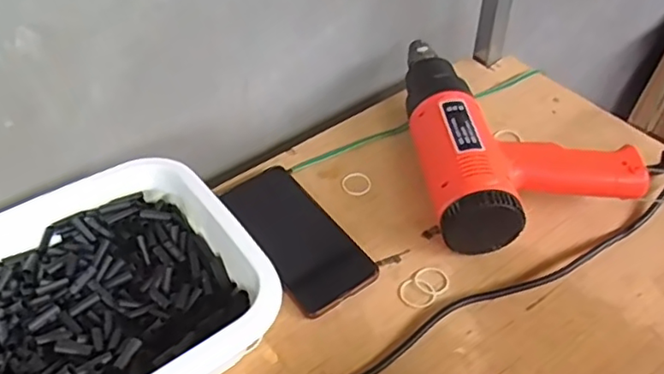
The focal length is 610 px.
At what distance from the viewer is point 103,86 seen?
1.804 ft

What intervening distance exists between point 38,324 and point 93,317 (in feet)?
0.128

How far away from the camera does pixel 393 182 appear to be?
611 mm

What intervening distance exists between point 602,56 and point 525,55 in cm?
17.3

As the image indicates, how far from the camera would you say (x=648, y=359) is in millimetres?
470

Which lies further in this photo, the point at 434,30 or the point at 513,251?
the point at 434,30

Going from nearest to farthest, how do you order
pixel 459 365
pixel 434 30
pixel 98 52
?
pixel 459 365
pixel 98 52
pixel 434 30

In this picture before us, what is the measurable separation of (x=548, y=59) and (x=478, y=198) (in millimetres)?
635

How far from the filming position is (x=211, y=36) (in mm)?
593

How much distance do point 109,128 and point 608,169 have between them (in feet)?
1.510

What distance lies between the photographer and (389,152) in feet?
2.106

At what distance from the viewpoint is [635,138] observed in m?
0.638

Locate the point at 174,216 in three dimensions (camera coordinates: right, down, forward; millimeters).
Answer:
(-135, 26, 519)

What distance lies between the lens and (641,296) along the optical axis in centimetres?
51.2

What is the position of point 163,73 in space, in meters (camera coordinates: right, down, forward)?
(-0.163, -0.110, 0.583)

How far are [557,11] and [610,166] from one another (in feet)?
1.731

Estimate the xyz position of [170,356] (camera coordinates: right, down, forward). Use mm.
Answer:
(-112, 117, 418)

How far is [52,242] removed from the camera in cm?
50.5

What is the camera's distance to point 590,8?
1.032 metres

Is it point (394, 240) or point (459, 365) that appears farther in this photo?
point (394, 240)

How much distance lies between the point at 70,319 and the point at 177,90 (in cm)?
24.8

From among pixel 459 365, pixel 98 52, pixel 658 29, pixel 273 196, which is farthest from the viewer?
pixel 658 29

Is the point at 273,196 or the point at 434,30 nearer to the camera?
the point at 273,196
